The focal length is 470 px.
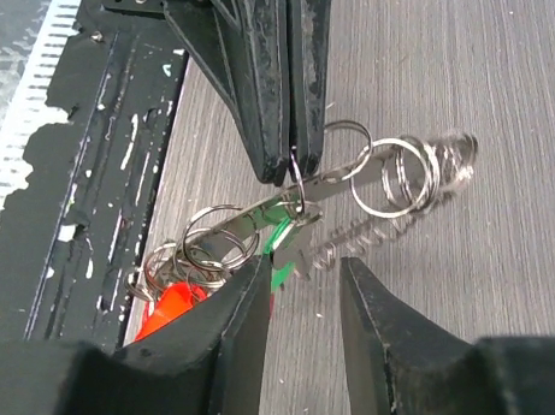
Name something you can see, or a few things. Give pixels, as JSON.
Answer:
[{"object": "keyring", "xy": [384, 173]}]

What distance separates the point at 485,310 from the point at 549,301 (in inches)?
1.89

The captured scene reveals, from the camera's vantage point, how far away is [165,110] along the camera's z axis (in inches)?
15.34

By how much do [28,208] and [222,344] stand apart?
0.33 meters

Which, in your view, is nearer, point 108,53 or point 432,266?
point 432,266

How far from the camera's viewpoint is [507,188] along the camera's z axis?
35.7cm

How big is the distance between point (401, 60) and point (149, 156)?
0.23 metres

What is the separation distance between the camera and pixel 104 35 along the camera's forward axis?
0.42 metres

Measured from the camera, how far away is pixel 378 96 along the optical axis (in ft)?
1.29

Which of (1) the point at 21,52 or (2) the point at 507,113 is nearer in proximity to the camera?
(2) the point at 507,113

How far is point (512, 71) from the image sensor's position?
400 millimetres

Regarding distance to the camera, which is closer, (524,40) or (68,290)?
(68,290)

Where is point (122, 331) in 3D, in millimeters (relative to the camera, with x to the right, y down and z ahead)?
(-103, 83, 323)

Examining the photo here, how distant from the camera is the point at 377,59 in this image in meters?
0.41

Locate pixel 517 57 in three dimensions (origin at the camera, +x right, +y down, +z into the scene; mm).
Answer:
(214, -134, 406)

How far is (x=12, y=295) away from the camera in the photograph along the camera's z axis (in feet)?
1.09

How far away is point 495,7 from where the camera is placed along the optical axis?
1.407ft

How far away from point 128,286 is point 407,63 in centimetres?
29.1
